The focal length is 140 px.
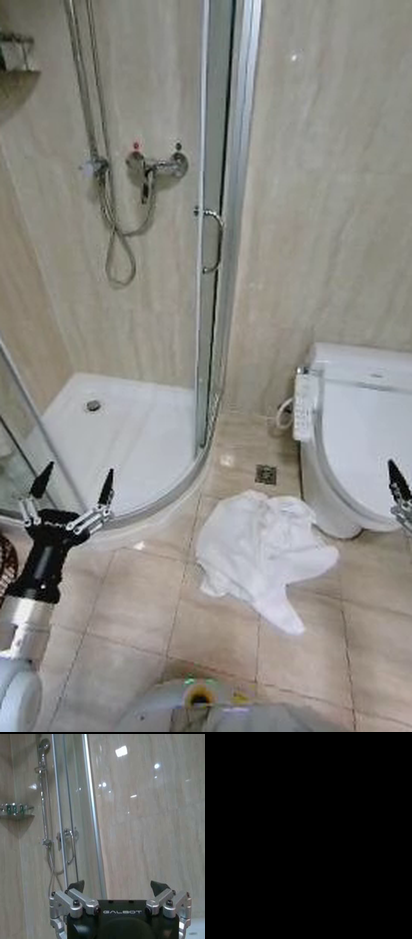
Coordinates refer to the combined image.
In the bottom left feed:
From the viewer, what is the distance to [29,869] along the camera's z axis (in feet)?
4.62

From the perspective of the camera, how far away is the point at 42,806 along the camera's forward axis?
138.8 centimetres

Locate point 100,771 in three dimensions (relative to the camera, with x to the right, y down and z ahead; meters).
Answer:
(-0.014, -0.423, 1.222)

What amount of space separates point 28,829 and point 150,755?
4.082ft

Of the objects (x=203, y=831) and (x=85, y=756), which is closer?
(x=203, y=831)

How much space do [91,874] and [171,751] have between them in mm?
982

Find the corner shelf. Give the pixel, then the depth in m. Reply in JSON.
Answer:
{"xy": [14, 811], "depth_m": 1.356}

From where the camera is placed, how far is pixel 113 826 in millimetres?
1174

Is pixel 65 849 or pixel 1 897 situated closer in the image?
pixel 65 849

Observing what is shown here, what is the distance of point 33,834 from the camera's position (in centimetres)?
141.0

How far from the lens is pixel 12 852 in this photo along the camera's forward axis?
54.11 inches

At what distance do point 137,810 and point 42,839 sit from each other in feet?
3.01

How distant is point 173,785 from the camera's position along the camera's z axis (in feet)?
3.40

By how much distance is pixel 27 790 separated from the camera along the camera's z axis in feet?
4.74

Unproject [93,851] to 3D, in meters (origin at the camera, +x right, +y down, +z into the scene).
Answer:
(-0.076, 0.099, 1.204)

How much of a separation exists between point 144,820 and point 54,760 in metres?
0.71

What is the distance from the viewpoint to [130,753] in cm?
114.6

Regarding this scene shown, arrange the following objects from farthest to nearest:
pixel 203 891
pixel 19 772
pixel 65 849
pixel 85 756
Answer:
pixel 19 772 > pixel 85 756 > pixel 203 891 > pixel 65 849
